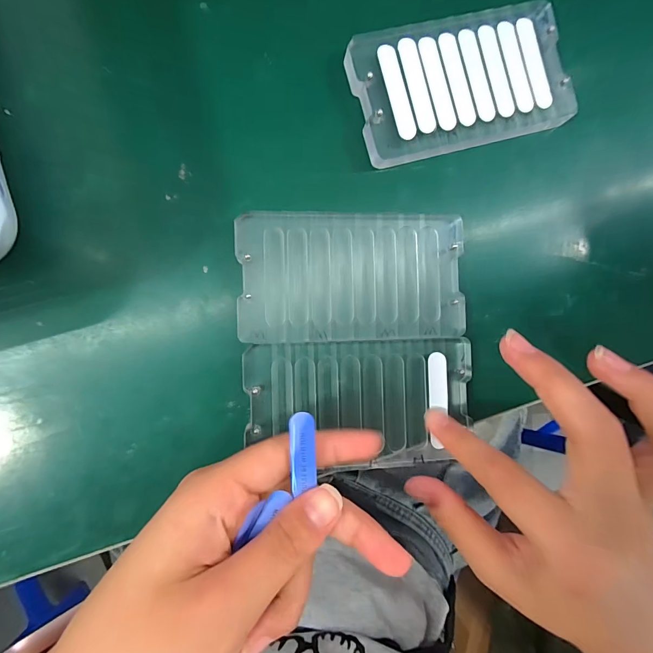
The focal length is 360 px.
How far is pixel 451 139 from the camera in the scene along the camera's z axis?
0.200 metres

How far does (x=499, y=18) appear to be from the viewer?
0.203m

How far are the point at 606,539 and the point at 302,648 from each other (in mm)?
197

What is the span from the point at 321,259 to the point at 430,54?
0.424 ft

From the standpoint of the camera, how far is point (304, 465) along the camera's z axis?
0.144 m

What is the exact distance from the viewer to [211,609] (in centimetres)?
11.2

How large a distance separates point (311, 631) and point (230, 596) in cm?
17.5

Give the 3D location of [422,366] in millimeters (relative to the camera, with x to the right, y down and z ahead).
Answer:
(52, 22, 195)

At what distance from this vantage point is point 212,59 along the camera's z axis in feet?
0.631

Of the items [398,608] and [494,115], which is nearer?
[494,115]

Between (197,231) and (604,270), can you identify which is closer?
(197,231)

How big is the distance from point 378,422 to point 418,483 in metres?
0.035

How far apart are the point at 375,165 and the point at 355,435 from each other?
5.88 inches

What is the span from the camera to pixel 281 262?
0.185m

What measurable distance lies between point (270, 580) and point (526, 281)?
0.673 feet

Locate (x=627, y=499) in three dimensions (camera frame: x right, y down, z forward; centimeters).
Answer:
(11.7, 6.7, 14.2)

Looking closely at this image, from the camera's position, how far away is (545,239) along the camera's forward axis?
0.219 meters

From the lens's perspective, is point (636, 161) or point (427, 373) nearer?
point (427, 373)

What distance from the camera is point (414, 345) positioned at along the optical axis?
0.195m

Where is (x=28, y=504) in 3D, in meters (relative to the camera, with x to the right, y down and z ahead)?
(-0.154, 0.092, 0.179)

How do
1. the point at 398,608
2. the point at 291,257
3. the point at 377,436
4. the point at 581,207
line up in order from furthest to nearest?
1. the point at 398,608
2. the point at 581,207
3. the point at 291,257
4. the point at 377,436

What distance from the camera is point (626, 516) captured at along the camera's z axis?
143 mm

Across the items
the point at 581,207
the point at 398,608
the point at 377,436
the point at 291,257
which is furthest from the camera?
the point at 398,608
